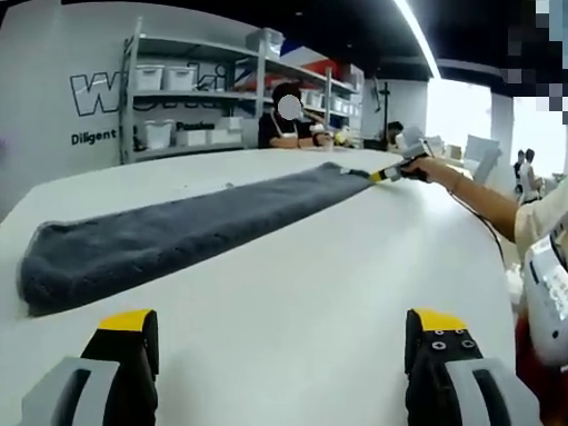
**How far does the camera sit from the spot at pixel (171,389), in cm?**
Approx. 9.2 centimeters.

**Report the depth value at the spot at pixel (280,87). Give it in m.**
Approx. 1.572 meters.

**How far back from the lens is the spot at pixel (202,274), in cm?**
Approx. 20.5 centimeters.

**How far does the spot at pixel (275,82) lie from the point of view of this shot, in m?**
Approx. 3.426 meters.

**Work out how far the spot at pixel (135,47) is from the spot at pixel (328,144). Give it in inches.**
Approx. 72.1 inches.

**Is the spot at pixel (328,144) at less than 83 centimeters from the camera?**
No.

